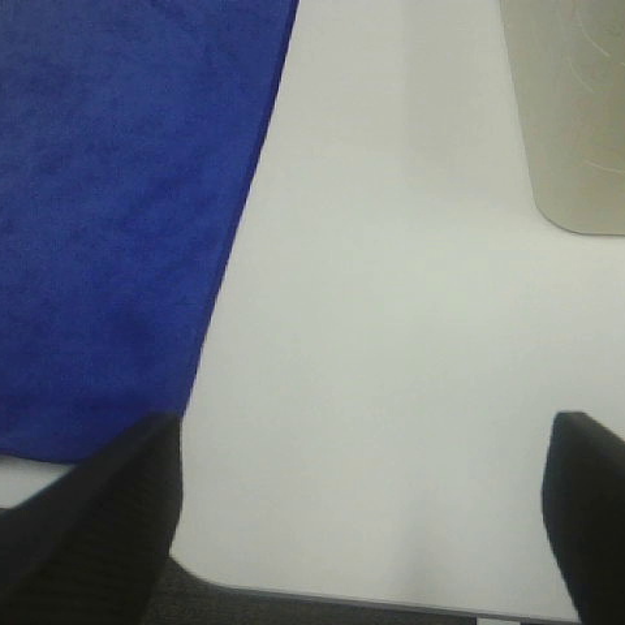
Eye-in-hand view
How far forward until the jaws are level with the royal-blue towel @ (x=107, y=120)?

roughly 0.373 metres

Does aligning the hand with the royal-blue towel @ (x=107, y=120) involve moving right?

no

